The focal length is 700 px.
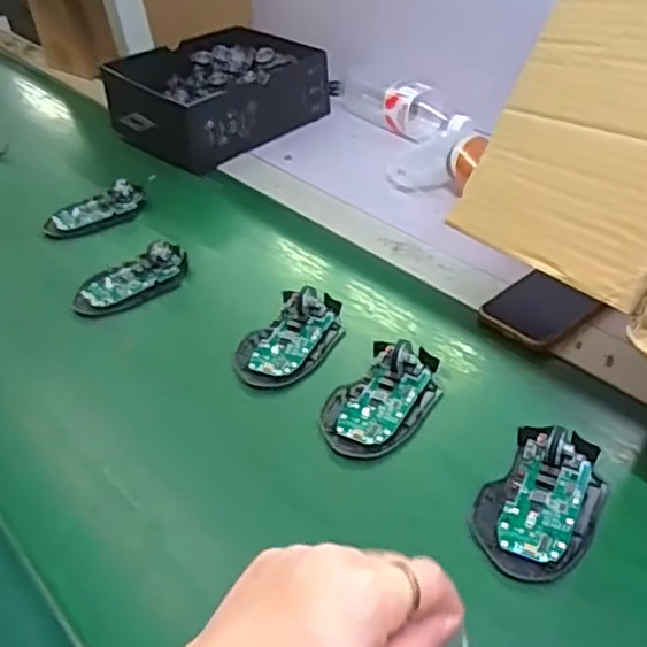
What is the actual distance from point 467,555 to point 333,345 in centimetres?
21.9

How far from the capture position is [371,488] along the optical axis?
1.624 feet

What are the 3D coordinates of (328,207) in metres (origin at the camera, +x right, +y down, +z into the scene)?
(0.009, -0.131, 0.803)

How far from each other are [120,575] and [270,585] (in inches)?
7.93

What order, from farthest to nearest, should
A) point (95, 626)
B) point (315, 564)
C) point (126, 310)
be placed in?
point (126, 310), point (95, 626), point (315, 564)

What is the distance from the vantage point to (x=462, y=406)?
53.2cm

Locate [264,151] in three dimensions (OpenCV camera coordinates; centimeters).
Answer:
(-7.0, -21.8, 90.5)

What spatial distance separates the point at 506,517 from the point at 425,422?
10.2cm

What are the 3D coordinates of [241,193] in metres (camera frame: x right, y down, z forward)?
(-0.093, -0.153, 0.846)

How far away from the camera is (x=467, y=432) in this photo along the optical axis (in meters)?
0.512

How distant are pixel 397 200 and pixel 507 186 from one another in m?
0.315

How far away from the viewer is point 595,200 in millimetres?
424

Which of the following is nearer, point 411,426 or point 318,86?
point 411,426

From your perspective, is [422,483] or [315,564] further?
[422,483]

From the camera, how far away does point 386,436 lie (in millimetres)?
513

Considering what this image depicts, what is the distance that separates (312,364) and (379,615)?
1.037 ft

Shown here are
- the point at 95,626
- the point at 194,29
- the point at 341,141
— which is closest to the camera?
the point at 95,626

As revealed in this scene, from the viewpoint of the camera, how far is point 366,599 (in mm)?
286

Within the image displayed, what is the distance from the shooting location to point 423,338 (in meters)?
0.597

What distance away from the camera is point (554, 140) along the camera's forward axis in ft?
1.513

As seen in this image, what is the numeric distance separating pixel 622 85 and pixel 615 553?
29.9 cm

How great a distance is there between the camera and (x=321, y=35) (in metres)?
1.011

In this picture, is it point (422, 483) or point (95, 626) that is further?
point (422, 483)
